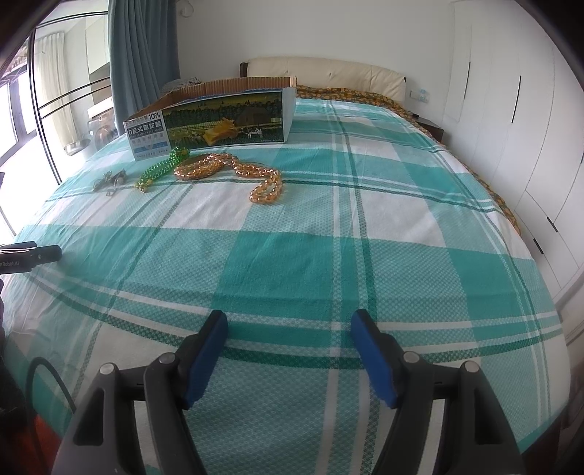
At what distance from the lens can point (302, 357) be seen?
108 millimetres

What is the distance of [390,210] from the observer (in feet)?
0.63

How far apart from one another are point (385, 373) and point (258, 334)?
7.2 cm

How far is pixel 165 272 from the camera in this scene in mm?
146

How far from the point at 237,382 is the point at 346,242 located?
0.12 meters

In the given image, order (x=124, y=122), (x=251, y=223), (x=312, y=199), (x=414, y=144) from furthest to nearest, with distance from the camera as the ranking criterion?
1. (x=414, y=144)
2. (x=124, y=122)
3. (x=312, y=199)
4. (x=251, y=223)

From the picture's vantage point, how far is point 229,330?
0.12 m

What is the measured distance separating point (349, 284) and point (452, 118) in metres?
2.90

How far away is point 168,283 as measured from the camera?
140 mm

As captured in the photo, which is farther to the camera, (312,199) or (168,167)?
(168,167)

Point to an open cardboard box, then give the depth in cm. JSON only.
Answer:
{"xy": [219, 117], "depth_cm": 27.1}

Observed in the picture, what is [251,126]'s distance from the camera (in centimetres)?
28.4

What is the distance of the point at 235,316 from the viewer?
0.409 feet

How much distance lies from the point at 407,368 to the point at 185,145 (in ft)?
1.24

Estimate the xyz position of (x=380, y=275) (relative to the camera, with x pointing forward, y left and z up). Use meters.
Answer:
(0.143, -0.063, -0.016)

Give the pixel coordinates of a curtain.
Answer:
[142,54]

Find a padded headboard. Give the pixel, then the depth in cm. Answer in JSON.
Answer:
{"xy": [329, 72], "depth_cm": 167.5}

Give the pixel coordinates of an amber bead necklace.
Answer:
[234,171]

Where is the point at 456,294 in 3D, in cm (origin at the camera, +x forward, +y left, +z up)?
(12.8, -12.3, -3.0)

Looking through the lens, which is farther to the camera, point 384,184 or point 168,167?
point 168,167

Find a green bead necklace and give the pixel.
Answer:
[160,170]

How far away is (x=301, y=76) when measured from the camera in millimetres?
1728
